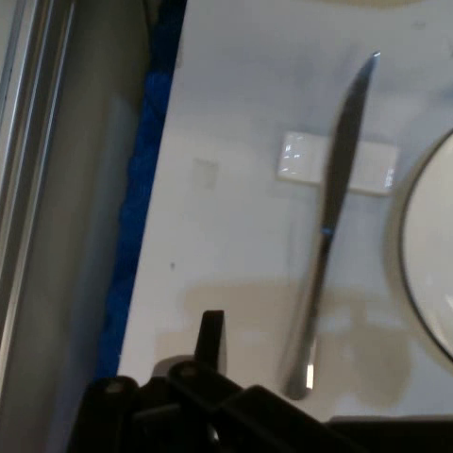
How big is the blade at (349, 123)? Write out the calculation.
Actual span ≈ 11.3 cm
Endpoints: (323, 231), (364, 64)
Span in pixels = √((364 − 323)² + (231 − 64)²) = 172 px
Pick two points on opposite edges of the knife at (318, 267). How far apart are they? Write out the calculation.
Actual span ≈ 21.8 cm
Endpoints: (292, 398), (357, 73)
Span in pixels = √((357 − 292)² + (398 − 73)²) = 331 px
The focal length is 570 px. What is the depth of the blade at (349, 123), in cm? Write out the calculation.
Distance = focal length × actual span ÷ span in pixels = 570 × 11.3 ÷ 172 = 37.4 cm
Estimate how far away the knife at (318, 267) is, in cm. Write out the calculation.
Distance = focal length × actual span ÷ span in pixels = 570 × 21.8 ÷ 331 = 37.5 cm
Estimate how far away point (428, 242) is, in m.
0.345
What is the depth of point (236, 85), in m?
0.396
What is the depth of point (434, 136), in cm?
36.2
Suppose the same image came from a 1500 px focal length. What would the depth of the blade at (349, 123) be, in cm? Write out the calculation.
Distance = focal length × actual span ÷ span in pixels = 1500 × 11.3 ÷ 172 = 98.5 cm
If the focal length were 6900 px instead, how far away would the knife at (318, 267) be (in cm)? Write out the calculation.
Distance = focal length × actual span ÷ span in pixels = 6900 × 21.8 ÷ 331 = 454.4 cm
